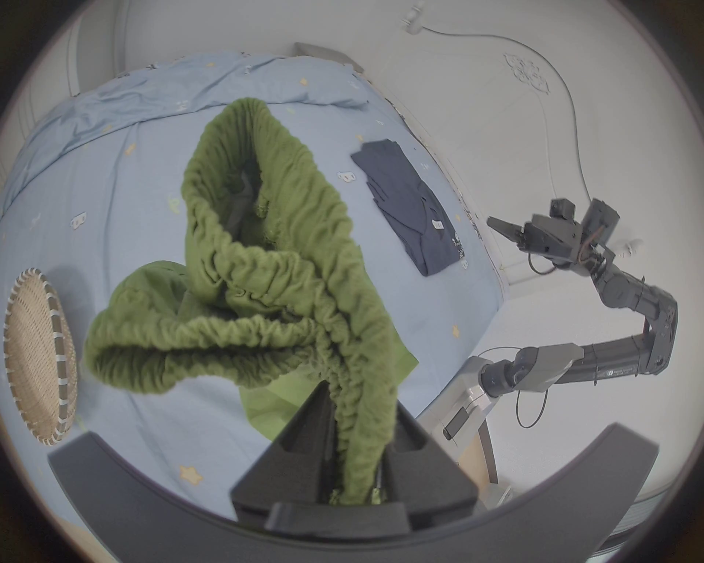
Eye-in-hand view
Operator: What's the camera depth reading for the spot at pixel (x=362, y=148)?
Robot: 49.4cm
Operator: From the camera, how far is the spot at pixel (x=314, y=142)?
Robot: 42.5cm
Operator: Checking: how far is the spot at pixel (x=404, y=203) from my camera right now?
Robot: 48.6cm
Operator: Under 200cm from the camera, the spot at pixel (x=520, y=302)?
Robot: yes
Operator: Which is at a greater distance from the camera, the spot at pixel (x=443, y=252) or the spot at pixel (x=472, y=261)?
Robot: the spot at pixel (x=472, y=261)
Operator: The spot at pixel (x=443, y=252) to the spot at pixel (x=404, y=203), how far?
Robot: 17.1cm
